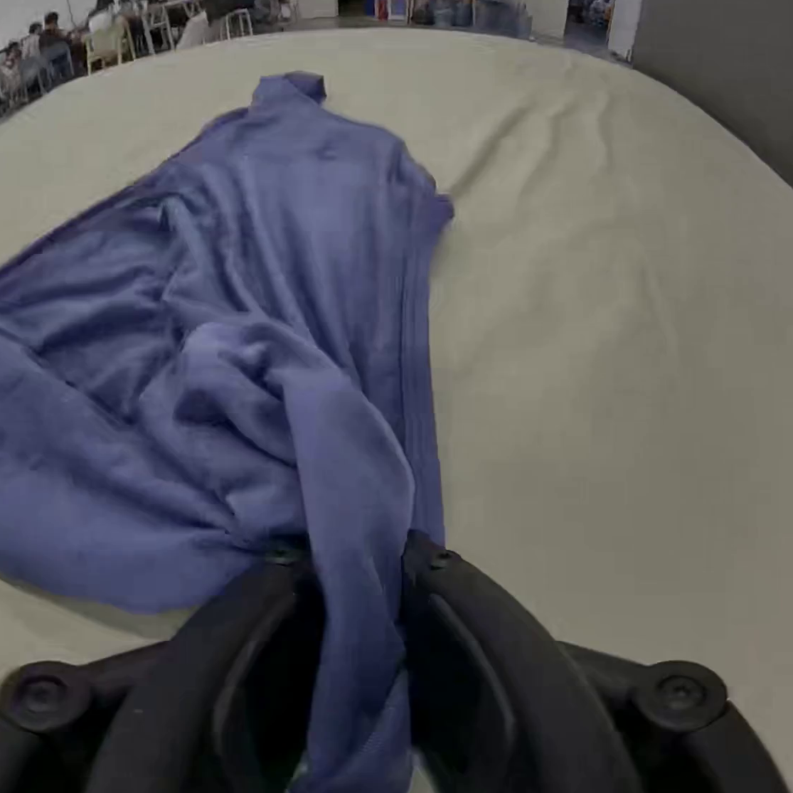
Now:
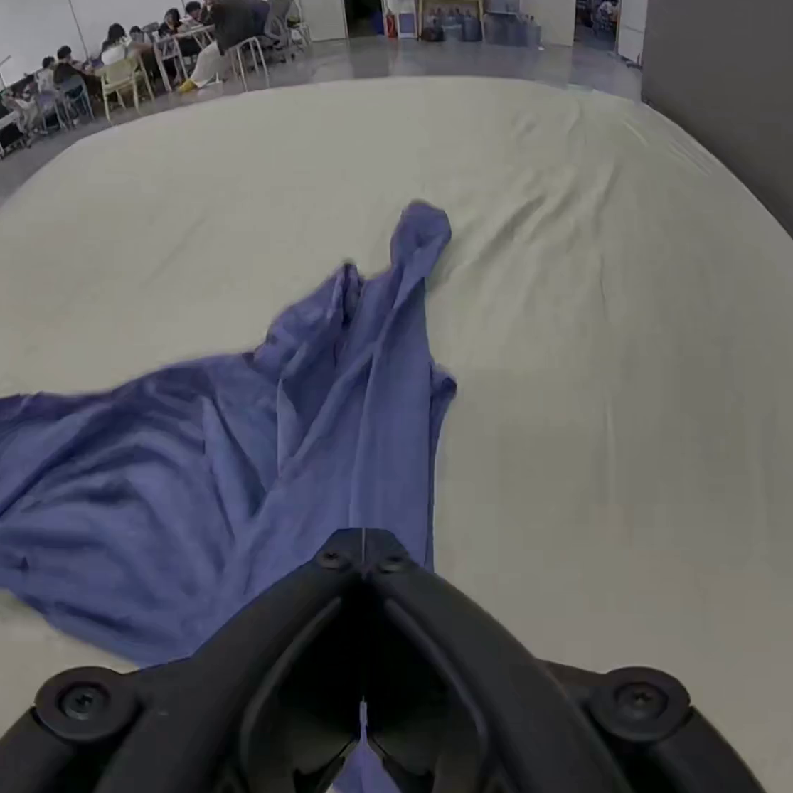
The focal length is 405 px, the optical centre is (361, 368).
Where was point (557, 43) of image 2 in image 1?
[548, 34]
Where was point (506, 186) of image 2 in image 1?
[506, 94]
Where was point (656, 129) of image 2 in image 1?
[647, 85]
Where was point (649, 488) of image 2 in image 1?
[697, 322]
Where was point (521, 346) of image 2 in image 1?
[538, 191]
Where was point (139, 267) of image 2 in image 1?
[122, 146]
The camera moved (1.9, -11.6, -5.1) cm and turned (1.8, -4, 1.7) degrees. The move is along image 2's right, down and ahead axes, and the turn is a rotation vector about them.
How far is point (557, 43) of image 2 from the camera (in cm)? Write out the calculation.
Same point in image 1: (548, 34)
Lens distortion: too large to triangulate
Depth by eye ≈ 460.5 cm
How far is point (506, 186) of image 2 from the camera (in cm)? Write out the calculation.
Same point in image 1: (506, 94)
Lens distortion: too large to triangulate
Depth by eye ≈ 48.8 cm
